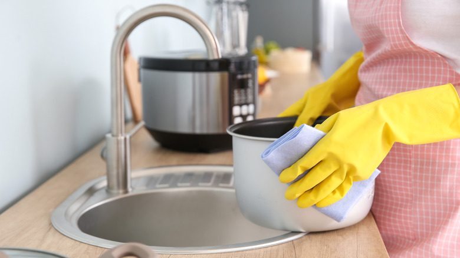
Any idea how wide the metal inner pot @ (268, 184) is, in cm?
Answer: approximately 21.6 cm
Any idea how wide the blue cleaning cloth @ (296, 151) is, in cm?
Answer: approximately 8.9 cm
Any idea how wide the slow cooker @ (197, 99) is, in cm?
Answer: approximately 24.8 cm
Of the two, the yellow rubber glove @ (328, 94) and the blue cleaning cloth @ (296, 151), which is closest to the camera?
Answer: the blue cleaning cloth
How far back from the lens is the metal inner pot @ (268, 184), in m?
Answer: approximately 1.082 m
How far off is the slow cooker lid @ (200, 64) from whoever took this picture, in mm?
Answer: approximately 1474 mm
